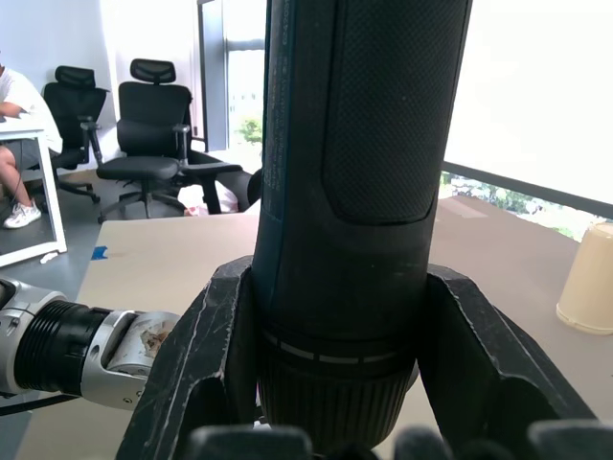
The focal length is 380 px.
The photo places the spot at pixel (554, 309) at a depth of 459 mm.
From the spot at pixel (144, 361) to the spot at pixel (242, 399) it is 188 mm.
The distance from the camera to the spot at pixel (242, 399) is 64 mm.
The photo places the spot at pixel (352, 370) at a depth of 76 mm.
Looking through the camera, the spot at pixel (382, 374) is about 79 mm away.
